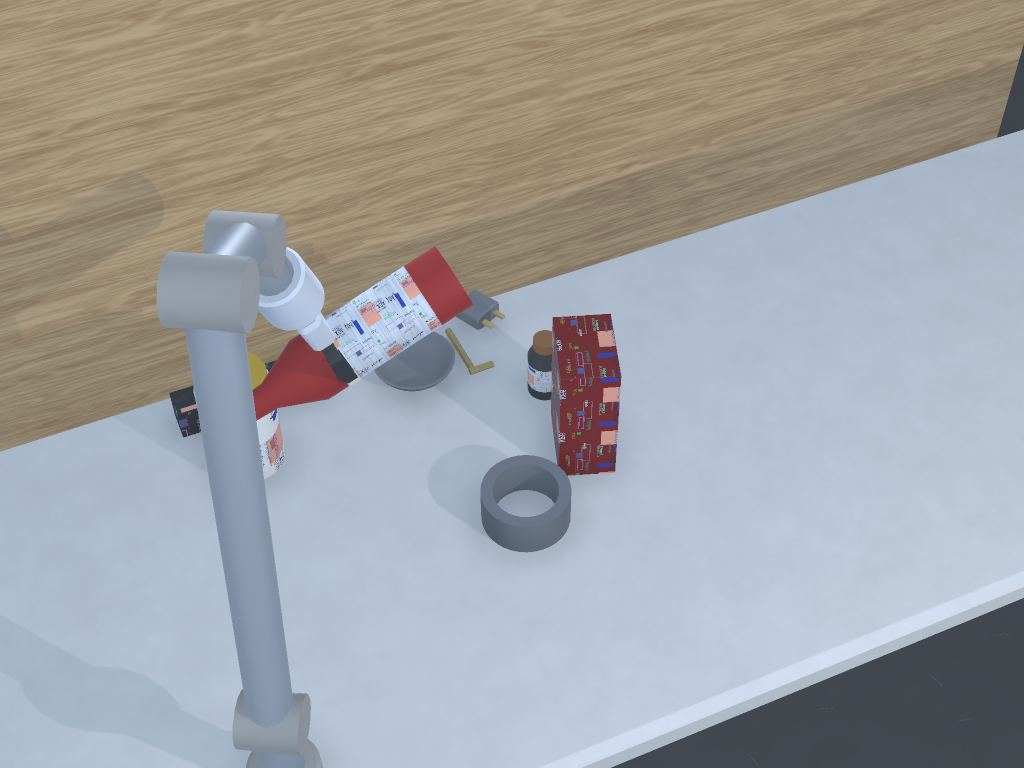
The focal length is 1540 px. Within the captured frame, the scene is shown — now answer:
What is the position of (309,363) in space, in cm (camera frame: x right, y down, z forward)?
(-21.3, -2.2, 161.7)

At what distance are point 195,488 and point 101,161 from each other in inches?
19.97

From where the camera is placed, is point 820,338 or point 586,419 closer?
point 586,419

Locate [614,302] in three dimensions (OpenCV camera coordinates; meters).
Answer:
(0.135, -0.107, 2.017)

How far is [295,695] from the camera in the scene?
4.803 ft

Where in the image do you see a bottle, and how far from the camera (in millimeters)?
(540, 365), 1858 millimeters

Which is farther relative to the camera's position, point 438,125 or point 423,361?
point 438,125

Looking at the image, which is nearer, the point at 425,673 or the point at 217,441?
the point at 217,441

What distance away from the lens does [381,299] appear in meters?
1.623

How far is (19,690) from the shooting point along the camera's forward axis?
1635 millimetres

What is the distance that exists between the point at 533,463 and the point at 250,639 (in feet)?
1.648

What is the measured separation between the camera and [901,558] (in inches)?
68.44

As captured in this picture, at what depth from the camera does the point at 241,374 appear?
1.184 metres

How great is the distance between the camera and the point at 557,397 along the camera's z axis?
1.760 meters

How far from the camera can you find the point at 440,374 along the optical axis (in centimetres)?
192.2

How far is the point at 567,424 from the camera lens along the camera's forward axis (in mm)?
1752

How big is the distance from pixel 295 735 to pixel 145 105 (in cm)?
94.0

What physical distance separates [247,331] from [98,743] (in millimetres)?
649
